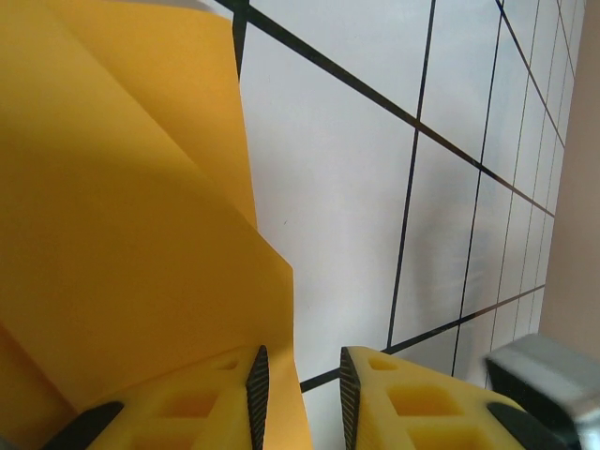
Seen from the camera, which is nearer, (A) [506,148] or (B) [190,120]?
(B) [190,120]

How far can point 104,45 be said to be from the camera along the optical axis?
0.064 metres

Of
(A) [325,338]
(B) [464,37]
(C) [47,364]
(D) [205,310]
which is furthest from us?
(B) [464,37]

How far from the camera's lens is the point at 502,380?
130 millimetres

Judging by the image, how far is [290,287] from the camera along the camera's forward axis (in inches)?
4.03

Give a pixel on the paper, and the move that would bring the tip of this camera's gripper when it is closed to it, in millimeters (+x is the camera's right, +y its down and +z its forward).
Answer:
[122,206], offset (-33, -38, -28)

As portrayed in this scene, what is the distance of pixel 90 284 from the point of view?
2.48 inches

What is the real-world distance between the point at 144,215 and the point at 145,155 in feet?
0.036

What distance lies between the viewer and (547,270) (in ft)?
1.740

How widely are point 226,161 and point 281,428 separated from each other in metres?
0.080

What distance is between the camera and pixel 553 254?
1.892 feet

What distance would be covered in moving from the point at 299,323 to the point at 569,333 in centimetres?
63.0

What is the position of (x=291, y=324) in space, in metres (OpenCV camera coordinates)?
(-0.002, 0.027, 0.104)

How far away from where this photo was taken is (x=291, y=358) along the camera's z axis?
0.107m

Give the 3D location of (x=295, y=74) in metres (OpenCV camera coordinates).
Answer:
(-0.001, -0.042, 0.101)

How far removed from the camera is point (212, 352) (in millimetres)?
82

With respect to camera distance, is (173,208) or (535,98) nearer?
(173,208)

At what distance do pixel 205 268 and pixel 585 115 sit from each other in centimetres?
69.2
